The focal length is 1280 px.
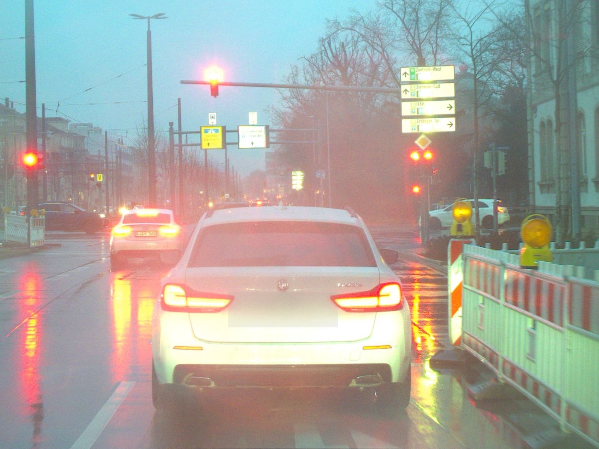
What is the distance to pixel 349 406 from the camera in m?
7.97

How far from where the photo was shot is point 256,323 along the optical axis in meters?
7.99

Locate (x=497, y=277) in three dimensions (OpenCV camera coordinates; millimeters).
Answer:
(1651, 442, 10723)

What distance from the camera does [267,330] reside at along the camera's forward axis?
803cm

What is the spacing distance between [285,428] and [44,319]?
164 centimetres

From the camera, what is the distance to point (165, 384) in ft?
26.5

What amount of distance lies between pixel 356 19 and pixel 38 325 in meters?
35.3

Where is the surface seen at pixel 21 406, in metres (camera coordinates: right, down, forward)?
(-2.07, 1.34, 9.54)

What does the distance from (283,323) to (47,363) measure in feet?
4.82

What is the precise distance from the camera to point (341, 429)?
26.2ft

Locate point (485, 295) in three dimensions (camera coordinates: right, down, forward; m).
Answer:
(1.76, 0.67, 12.12)

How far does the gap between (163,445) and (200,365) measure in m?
0.54

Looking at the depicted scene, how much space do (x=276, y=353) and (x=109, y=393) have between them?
107cm

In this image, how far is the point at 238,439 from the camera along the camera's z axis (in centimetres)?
792

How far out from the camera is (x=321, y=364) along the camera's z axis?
7954 millimetres

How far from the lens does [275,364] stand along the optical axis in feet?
26.0

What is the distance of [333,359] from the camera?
7.98m

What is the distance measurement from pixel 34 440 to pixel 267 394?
1501 mm
